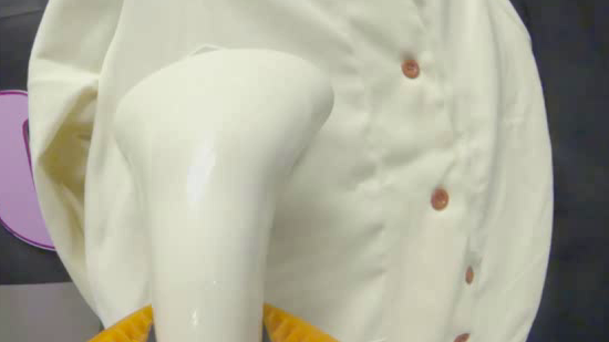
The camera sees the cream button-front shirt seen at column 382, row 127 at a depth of 0.218 m.
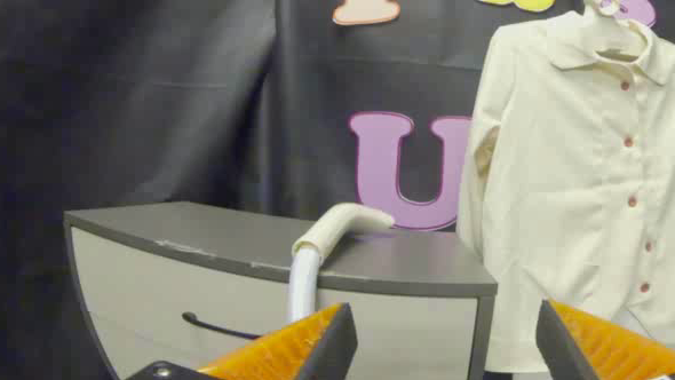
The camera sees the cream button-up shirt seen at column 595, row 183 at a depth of 0.416 m.
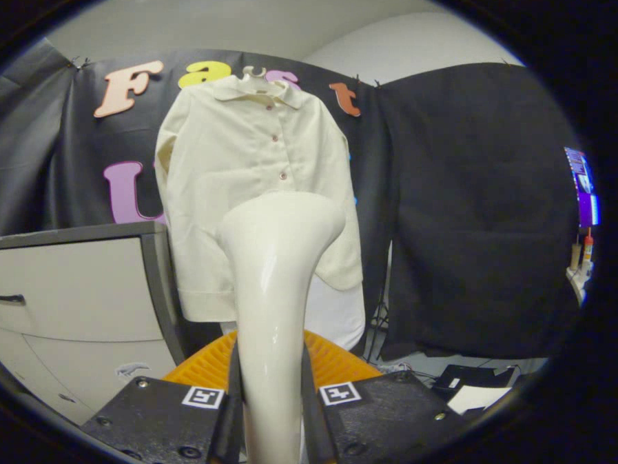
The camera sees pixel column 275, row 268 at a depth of 0.114 m.
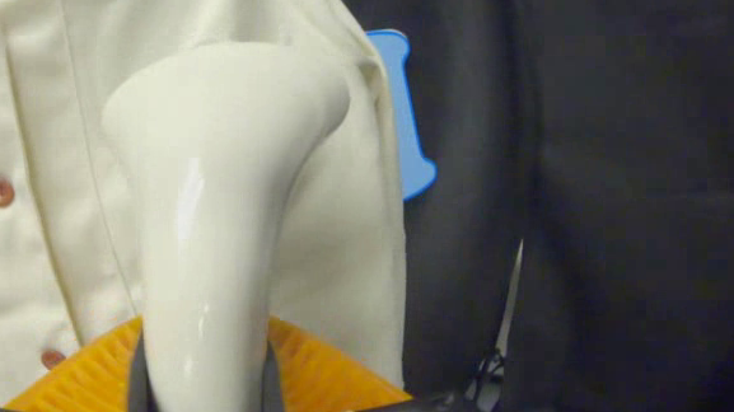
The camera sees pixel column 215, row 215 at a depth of 0.107 m.
